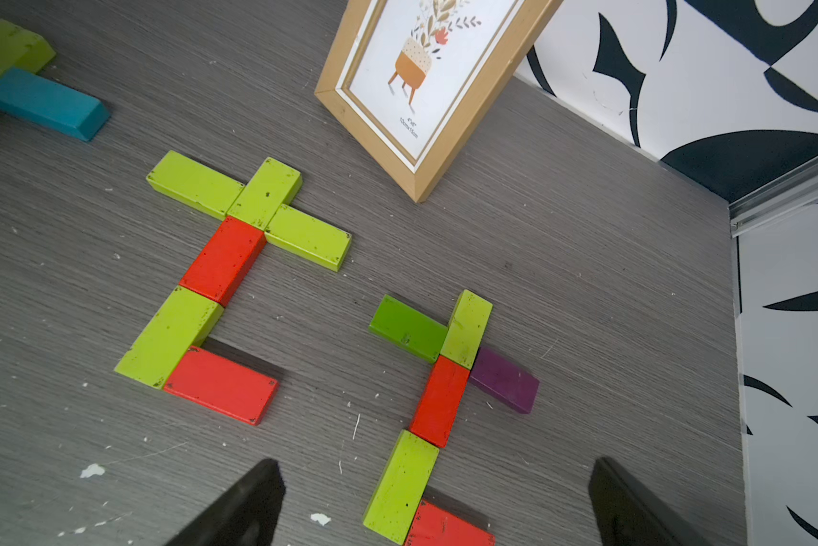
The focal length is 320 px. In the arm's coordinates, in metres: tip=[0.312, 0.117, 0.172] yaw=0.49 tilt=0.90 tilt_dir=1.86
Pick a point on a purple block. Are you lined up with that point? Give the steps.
Purple block: at (499, 376)
Spot straight below the gripper: (392, 454)
Error right in the picture ≈ 0.085 m
Error up in the picture ≈ 0.055 m
Picture right, in the arm's axes = (cos(yaw), sin(yaw)) = (cos(0.49), sin(0.49)) = (0.882, 0.471)
Picture up, in the arm's axes = (-sin(yaw), cos(yaw)) = (-0.471, 0.882)
Move = error right × picture right + error up × picture up = 0.085 × (0.882, 0.471) + 0.055 × (-0.471, 0.882) = (0.049, 0.089) m
Goal = tip + move = (0.312, 0.117) + (0.049, 0.089) = (0.361, 0.206) m
Length of the move = √(0.049² + 0.089²) = 0.102 m
Lined up (within 0.02 m)? 0.102 ≥ 0.02, so no
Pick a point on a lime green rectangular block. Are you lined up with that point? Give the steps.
Lime green rectangular block: at (180, 178)
Spot straight below the gripper: (392, 454)
Error right in the picture ≈ -0.178 m
Error up in the picture ≈ 0.179 m
Picture right, in the arm's axes = (cos(yaw), sin(yaw)) = (cos(0.49), sin(0.49)) = (0.882, 0.471)
Picture up, in the arm's axes = (-sin(yaw), cos(yaw)) = (-0.471, 0.882)
Move = error right × picture right + error up × picture up = -0.178 × (0.882, 0.471) + 0.179 × (-0.471, 0.882) = (-0.241, 0.074) m
Goal = tip + move = (0.312, 0.117) + (-0.241, 0.074) = (0.071, 0.191) m
Length of the move = √((-0.241)² + 0.074²) = 0.252 m
Lined up (within 0.02 m)? 0.252 ≥ 0.02, so no
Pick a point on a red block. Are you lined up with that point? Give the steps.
Red block: at (208, 380)
Spot straight below the gripper: (392, 454)
Error right in the picture ≈ -0.123 m
Error up in the picture ≈ 0.041 m
Picture right, in the arm's axes = (cos(yaw), sin(yaw)) = (cos(0.49), sin(0.49)) = (0.882, 0.471)
Picture up, in the arm's axes = (-sin(yaw), cos(yaw)) = (-0.471, 0.882)
Move = error right × picture right + error up × picture up = -0.123 × (0.882, 0.471) + 0.041 × (-0.471, 0.882) = (-0.128, -0.022) m
Goal = tip + move = (0.312, 0.117) + (-0.128, -0.022) = (0.184, 0.095) m
Length of the move = √((-0.128)² + (-0.022)²) = 0.130 m
Lined up (within 0.02 m)? 0.130 ≥ 0.02, so no
